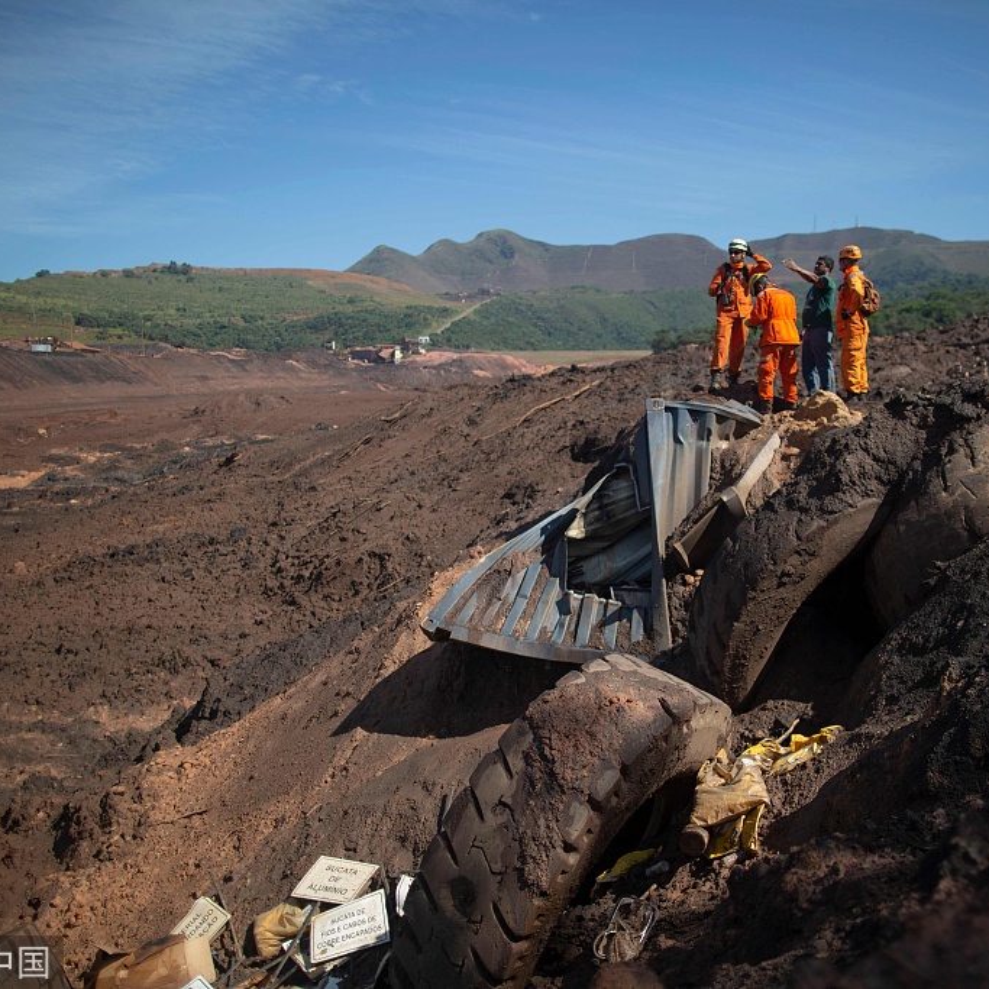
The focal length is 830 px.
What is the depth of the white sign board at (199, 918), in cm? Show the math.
Edge pixels: (216, 903), (190, 939)
Physical span ≈ 24.2 cm
Apparent span = √((216 - 190)² + (939 - 903)²) = 44 px
Depth = focal length × physical span / apparent span = 830 × 24.2 / 44 = 456.5 cm
